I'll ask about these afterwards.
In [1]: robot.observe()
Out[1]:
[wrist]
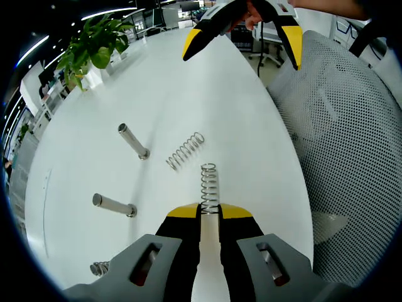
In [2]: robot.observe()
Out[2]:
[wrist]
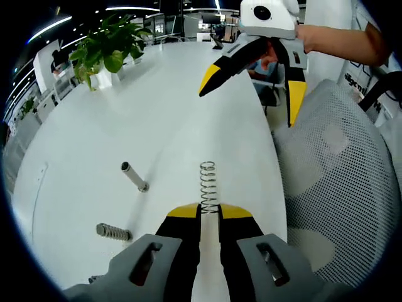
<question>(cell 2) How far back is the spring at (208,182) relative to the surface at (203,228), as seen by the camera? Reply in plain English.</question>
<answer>The spring at (208,182) is farther by 0.040 meters.</answer>
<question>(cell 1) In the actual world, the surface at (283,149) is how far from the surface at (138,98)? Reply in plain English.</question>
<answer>approx 0.284 meters</answer>
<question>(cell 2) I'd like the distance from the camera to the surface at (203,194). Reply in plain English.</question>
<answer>About 0.163 meters.</answer>
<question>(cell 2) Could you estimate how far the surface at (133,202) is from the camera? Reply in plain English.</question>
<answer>About 0.154 meters.</answer>
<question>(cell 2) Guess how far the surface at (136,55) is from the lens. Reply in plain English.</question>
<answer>It's about 0.401 meters away.</answer>
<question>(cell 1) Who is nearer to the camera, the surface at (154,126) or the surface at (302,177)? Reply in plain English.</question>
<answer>Pretty sure it's the surface at (302,177).</answer>
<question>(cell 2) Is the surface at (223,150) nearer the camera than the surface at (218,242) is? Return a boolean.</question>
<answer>false</answer>
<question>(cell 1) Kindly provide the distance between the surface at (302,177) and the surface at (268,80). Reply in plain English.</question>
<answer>Roughly 1.951 meters.</answer>
